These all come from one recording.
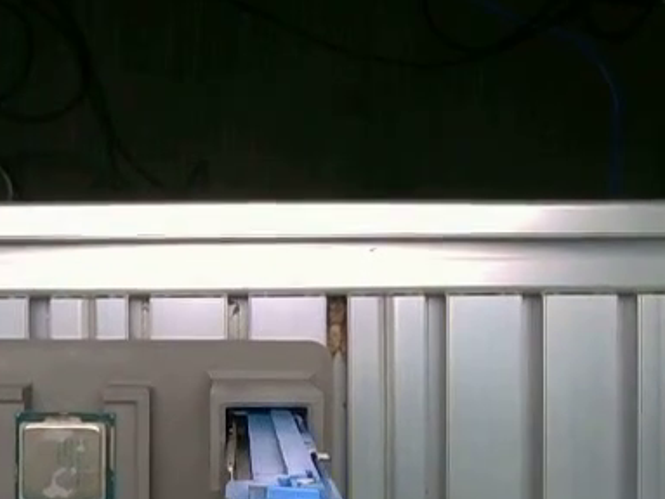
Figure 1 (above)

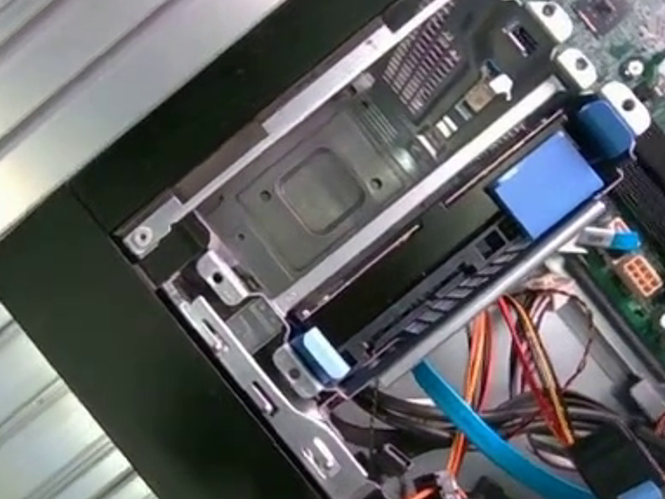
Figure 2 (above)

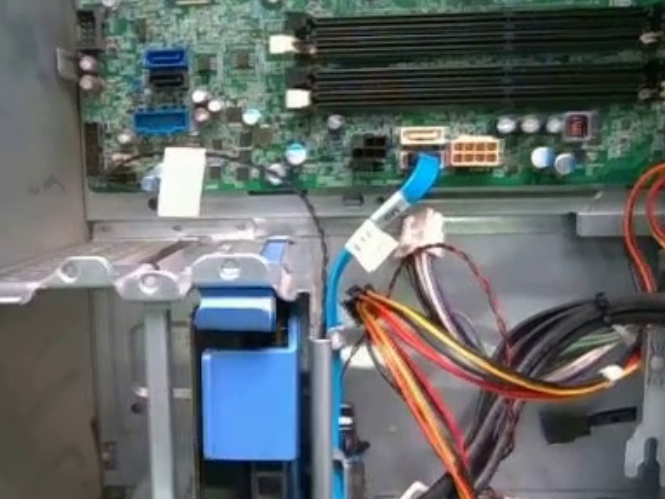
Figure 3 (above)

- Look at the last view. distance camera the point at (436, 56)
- around 28.1 cm
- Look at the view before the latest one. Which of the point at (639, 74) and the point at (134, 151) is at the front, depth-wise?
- the point at (134, 151)
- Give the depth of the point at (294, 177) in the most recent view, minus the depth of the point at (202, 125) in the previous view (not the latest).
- 10.1 cm
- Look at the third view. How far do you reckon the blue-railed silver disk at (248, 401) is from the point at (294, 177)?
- around 14.9 cm
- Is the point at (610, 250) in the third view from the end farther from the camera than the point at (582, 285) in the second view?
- no
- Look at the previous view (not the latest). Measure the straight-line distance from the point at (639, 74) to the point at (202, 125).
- around 25.8 cm
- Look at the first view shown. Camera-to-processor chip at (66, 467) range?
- around 24.0 cm
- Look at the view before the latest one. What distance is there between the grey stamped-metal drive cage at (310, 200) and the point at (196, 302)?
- around 17.7 cm
